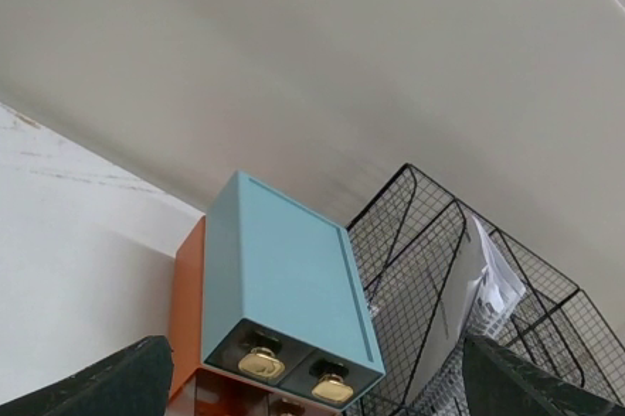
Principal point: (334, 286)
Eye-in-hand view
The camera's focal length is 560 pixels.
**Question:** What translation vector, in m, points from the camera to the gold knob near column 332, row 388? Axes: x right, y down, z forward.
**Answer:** -0.002, 0.095, 0.517

